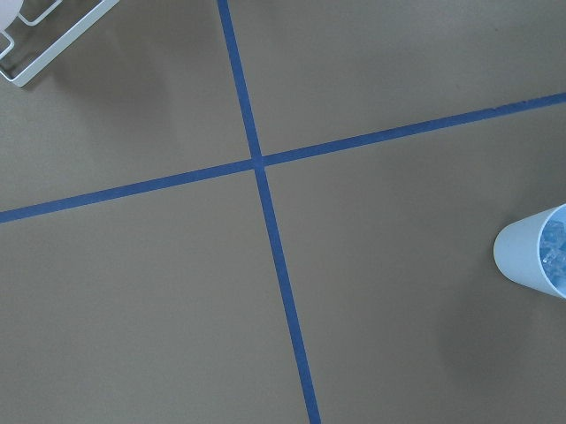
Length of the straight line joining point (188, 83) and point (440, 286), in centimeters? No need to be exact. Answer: 30 cm
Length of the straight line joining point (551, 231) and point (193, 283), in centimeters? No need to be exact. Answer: 32 cm
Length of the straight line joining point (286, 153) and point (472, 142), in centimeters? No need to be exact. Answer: 18 cm
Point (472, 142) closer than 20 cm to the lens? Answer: no
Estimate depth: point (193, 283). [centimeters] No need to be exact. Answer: 38 cm
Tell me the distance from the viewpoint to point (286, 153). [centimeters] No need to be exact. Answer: 39 cm
